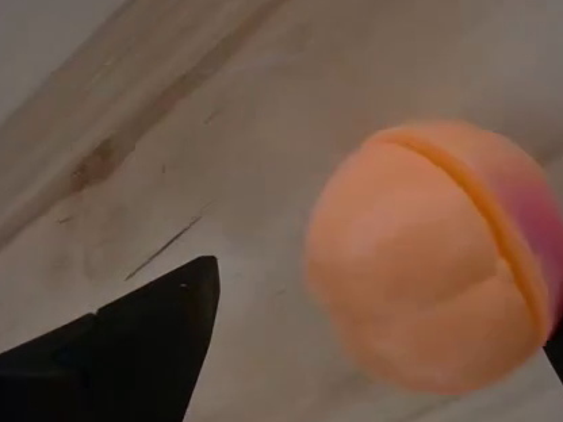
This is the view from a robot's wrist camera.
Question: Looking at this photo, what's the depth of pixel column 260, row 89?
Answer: 10.7 cm

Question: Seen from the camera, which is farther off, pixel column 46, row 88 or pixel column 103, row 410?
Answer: pixel column 46, row 88

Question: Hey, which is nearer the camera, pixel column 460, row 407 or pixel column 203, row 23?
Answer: pixel column 203, row 23

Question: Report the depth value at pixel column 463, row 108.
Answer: 10.0 cm

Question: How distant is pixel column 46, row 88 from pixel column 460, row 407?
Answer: 14.4 cm

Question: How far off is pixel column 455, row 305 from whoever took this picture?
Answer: 7.8 cm

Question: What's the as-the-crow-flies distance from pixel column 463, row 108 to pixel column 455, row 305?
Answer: 4.9 cm

